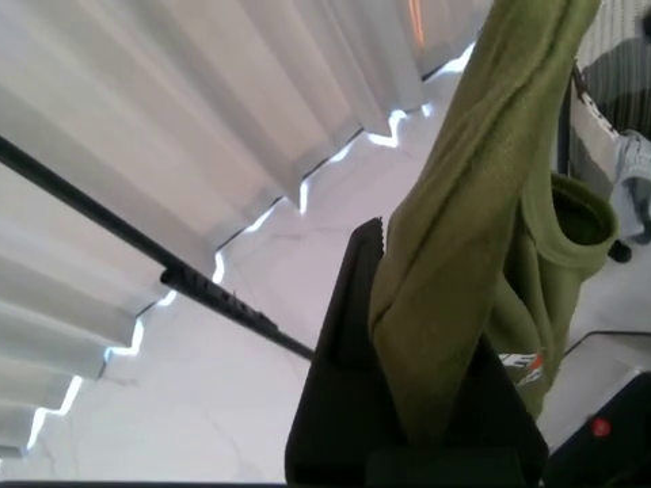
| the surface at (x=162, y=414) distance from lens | 143.8 cm |
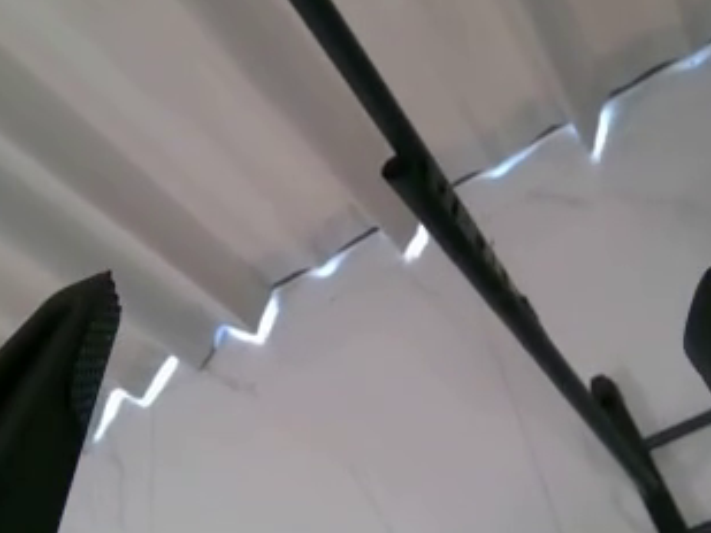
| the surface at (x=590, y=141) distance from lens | 143.8 cm |
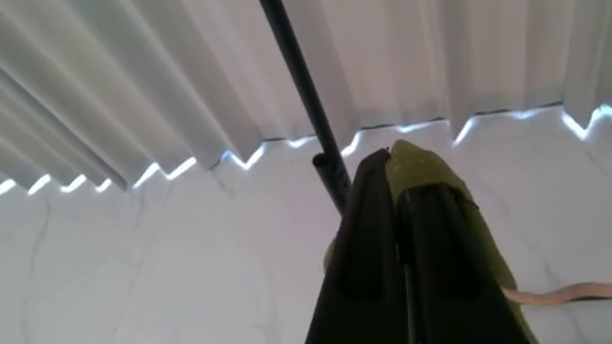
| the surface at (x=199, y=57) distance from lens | 143.9 cm |
